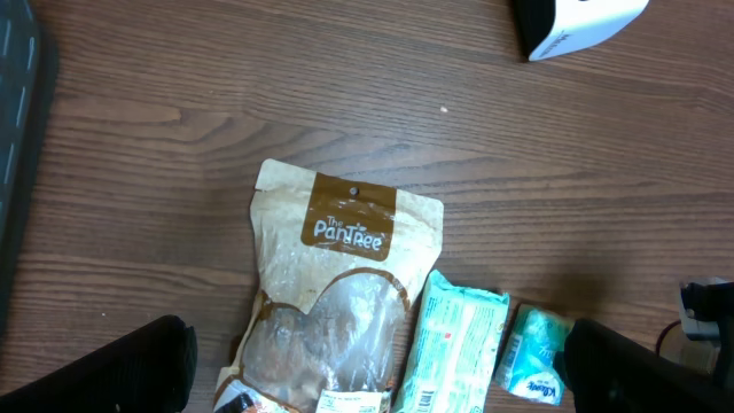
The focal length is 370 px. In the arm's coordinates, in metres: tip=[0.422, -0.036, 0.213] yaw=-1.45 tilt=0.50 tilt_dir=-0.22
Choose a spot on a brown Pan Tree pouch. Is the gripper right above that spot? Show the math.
Brown Pan Tree pouch: pixel (350, 234)
Going straight down, the gripper lands at: (322, 255)
Offset right in the image ≈ 0.021 m
Offset up in the image ≈ 0.016 m
Image right, in the arm's axes = (cos(yaw), sin(yaw)) = (cos(-1.45), sin(-1.45)) = (0.121, -0.993)
Image up, in the arm's axes = (-sin(yaw), cos(yaw)) = (0.993, 0.121)
Move = offset right * image right + offset up * image up = 0.021 * (0.121, -0.993) + 0.016 * (0.993, 0.121) = (0.018, -0.019) m
Target = tip + move = (0.422, -0.036) + (0.018, -0.019) = (0.440, -0.055) m
Length of the move = sqrt(0.018^2 + (-0.019)^2) = 0.026 m
Lined up (within 0.02 m)? 0.026 >= 0.02, so no
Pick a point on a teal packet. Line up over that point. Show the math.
Teal packet: pixel (452, 357)
Going straight down, the gripper lands at: (322, 255)
Offset right in the image ≈ 0.109 m
Offset up in the image ≈ -0.087 m
Image right, in the arm's axes = (cos(yaw), sin(yaw)) = (cos(-1.45), sin(-1.45)) = (0.121, -0.993)
Image up, in the arm's axes = (-sin(yaw), cos(yaw)) = (0.993, 0.121)
Move = offset right * image right + offset up * image up = 0.109 * (0.121, -0.993) + (-0.087) * (0.993, 0.121) = (-0.073, -0.119) m
Target = tip + move = (0.422, -0.036) + (-0.073, -0.119) = (0.349, -0.155) m
Length of the move = sqrt((-0.073)^2 + (-0.119)^2) = 0.140 m
Lined up before moving (within 0.02 m)? 0.140 >= 0.02, so no
